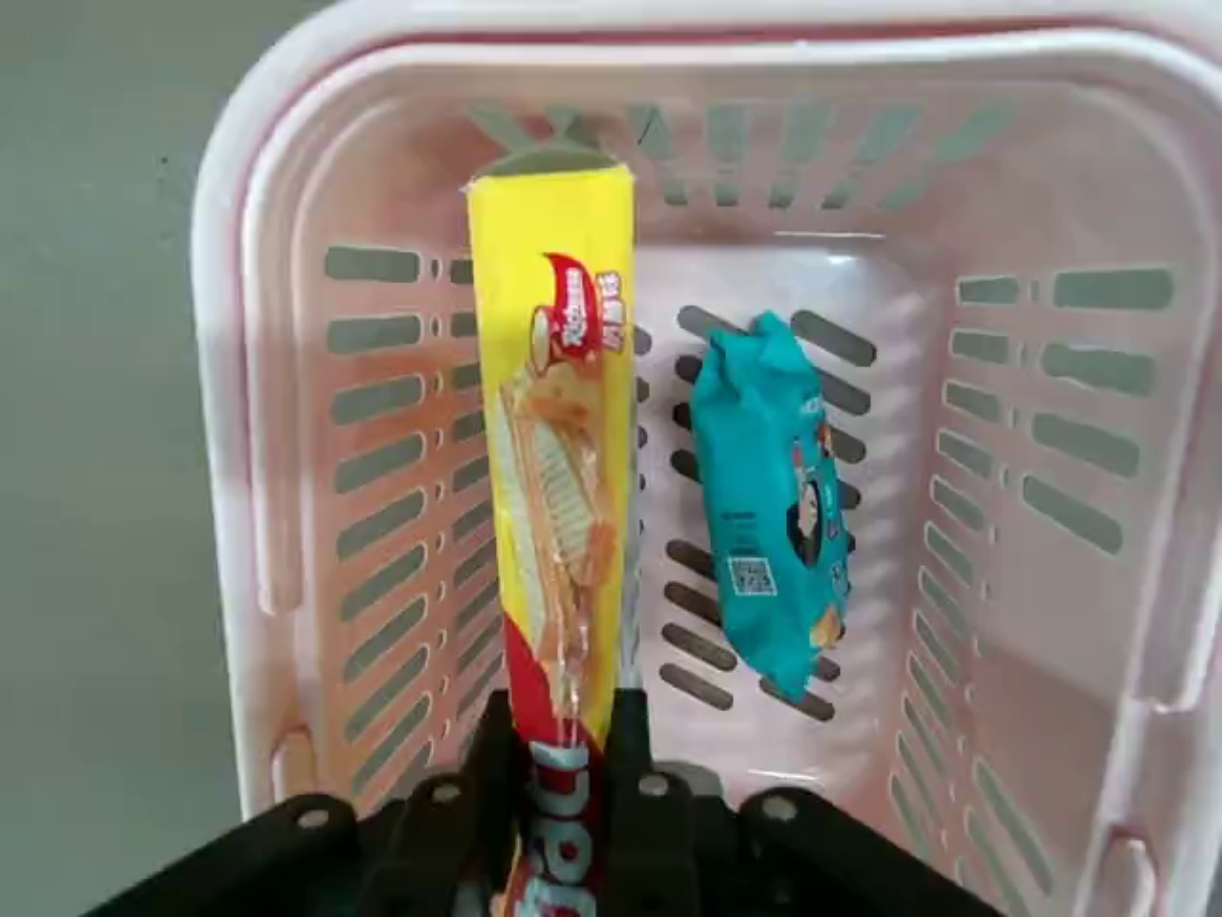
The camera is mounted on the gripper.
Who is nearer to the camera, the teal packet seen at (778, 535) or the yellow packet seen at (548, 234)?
yellow packet
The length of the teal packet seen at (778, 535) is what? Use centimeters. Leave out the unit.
12.2
